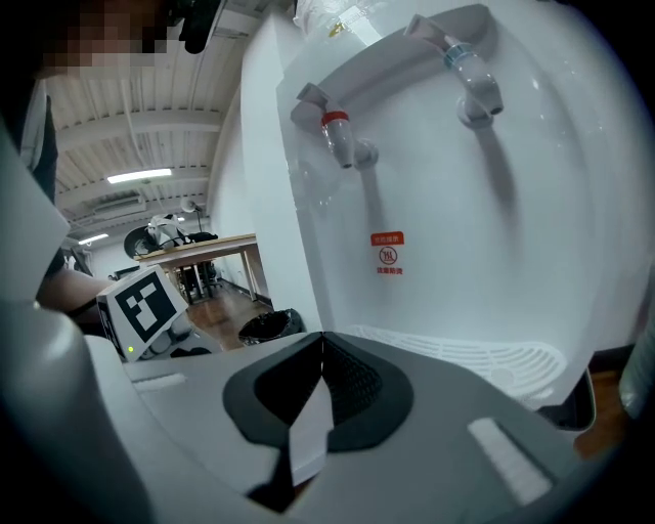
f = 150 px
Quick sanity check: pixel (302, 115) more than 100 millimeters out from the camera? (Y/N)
Y
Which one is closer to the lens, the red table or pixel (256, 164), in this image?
This photo doesn't show any red table.
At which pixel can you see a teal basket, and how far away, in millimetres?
There isn't a teal basket in this view.
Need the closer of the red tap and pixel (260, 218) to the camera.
The red tap.
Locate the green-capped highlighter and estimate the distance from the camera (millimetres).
I don't see a green-capped highlighter.
